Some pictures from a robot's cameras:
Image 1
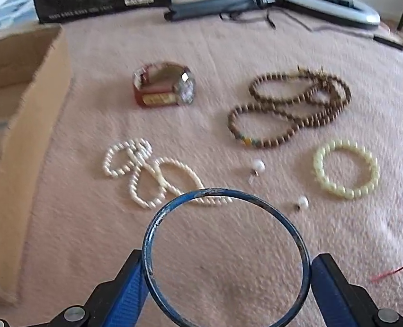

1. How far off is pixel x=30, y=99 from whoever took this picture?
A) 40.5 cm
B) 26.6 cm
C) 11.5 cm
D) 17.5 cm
D)
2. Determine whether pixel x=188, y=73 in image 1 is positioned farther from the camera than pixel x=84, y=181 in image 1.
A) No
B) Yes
B)
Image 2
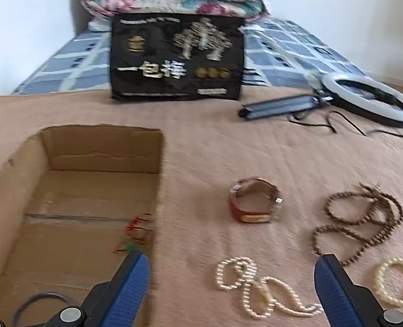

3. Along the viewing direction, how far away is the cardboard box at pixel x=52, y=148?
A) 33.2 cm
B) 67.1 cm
A)
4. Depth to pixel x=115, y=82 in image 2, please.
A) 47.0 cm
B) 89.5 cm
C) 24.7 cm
A)
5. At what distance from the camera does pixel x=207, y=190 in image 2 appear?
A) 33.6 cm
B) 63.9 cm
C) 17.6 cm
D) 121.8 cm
A)
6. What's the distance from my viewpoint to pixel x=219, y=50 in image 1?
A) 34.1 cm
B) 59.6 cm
A)
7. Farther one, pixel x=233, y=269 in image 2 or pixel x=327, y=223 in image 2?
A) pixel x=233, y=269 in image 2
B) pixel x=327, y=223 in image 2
B)
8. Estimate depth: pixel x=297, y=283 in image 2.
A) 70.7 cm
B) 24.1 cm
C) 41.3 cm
B)
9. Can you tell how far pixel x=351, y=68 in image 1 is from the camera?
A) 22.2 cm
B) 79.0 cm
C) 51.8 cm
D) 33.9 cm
D)
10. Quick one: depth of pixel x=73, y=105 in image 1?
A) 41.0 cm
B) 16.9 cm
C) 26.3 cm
C)
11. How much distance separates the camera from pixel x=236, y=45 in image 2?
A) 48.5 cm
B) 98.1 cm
A)
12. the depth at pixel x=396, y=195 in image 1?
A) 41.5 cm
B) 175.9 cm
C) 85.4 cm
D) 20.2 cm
D)
